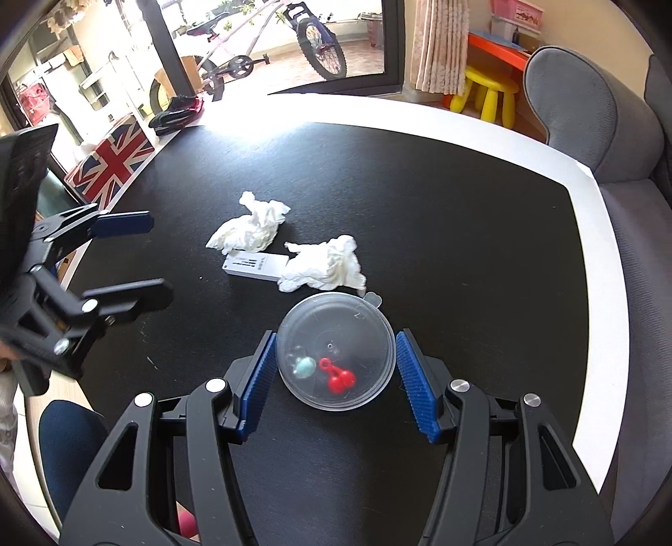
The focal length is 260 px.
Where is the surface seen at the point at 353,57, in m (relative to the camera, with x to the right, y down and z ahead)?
(0.149, -1.732, 1.548)

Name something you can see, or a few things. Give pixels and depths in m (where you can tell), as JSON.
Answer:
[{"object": "Union Jack box", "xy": [111, 157]}, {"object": "black table", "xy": [462, 219], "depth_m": 0.209}, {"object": "blue chair seat", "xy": [67, 437]}, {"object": "clear round plastic cup", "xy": [336, 350]}, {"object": "flat white box", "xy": [254, 265], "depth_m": 0.199}]

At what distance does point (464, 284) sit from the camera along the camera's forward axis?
7.12 inches

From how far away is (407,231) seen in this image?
0.209 meters

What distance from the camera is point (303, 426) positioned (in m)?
0.148

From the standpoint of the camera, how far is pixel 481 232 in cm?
20.0

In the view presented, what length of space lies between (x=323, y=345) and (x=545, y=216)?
0.260 meters

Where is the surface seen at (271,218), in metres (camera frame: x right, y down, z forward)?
(-0.053, -0.045, 0.206)

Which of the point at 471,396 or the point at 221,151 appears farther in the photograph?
the point at 221,151

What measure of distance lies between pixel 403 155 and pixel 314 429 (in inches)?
10.68

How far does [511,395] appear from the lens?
13.6 centimetres

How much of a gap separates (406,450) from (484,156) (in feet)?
1.006

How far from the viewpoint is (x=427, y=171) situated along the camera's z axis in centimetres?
24.1

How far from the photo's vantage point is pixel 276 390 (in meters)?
0.162

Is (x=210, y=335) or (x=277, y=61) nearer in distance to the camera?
(x=210, y=335)

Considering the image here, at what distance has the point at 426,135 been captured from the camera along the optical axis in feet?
0.891

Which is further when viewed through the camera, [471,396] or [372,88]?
[372,88]

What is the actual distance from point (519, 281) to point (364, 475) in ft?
0.616
